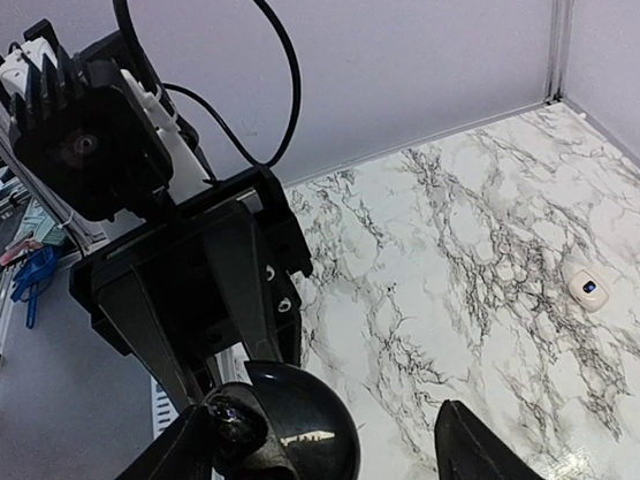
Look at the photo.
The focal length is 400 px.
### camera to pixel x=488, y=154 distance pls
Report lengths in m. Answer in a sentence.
Measured from the camera, pixel x=488, y=154 is 0.612 m away.

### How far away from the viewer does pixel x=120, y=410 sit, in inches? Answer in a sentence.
Measured from the camera, pixel x=120, y=410 is 18.3 in away.

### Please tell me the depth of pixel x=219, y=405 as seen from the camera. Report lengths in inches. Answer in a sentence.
From the lens, pixel x=219, y=405 is about 3.8 in away.

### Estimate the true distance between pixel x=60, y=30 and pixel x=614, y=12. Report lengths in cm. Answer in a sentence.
The distance of pixel x=60, y=30 from pixel x=614, y=12 is about 88.4 cm.

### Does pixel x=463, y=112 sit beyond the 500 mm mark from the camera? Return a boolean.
True

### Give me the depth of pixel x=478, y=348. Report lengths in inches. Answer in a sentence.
The estimated depth of pixel x=478, y=348 from the camera is 16.5 in.

